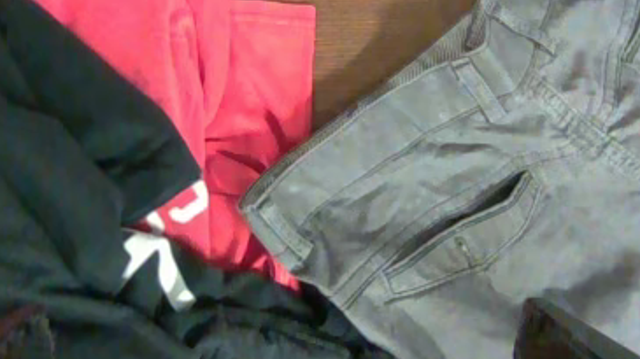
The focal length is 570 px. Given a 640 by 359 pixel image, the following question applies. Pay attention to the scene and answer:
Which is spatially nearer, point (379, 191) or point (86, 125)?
point (86, 125)

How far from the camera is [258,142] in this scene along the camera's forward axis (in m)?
0.360

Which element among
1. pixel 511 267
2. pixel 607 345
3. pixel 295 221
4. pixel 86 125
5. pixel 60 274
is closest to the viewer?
pixel 607 345

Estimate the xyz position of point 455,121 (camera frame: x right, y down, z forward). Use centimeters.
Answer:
(8.6, -3.8, 36.9)

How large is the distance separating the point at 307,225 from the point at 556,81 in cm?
19.2

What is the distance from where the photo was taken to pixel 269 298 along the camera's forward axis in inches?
13.89

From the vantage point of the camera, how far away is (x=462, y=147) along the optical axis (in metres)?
0.376

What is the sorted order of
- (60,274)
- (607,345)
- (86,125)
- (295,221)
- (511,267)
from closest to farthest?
(607,345) < (60,274) < (86,125) < (295,221) < (511,267)

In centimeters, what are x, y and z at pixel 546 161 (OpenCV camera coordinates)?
(14.9, -1.2, 38.5)

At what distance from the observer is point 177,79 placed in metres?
0.336

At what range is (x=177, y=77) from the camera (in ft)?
1.102

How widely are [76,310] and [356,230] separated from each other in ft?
0.541

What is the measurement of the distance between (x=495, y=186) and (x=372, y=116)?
9.8 cm

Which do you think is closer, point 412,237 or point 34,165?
point 34,165

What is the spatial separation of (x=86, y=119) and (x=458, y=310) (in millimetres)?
248

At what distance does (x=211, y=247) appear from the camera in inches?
13.92

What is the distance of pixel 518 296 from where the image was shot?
1.220 feet

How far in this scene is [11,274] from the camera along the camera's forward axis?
10.96 inches

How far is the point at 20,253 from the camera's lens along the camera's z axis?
280mm

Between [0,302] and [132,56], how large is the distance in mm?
152

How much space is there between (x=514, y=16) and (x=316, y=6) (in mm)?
133

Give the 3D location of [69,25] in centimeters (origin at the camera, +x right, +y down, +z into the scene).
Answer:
(-15.4, -9.5, 33.5)
